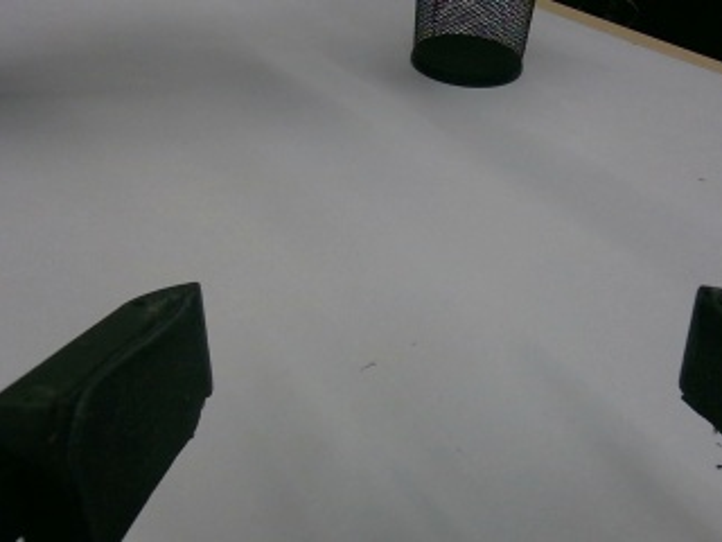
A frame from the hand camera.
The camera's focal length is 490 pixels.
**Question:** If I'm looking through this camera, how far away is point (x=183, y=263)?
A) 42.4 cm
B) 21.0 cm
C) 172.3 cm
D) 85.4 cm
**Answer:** B

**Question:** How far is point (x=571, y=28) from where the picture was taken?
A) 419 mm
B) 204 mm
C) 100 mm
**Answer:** A

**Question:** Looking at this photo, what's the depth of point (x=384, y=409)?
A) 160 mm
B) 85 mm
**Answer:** A

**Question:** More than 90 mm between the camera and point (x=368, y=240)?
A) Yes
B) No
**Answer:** A

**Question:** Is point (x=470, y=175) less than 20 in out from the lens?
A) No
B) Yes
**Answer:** B

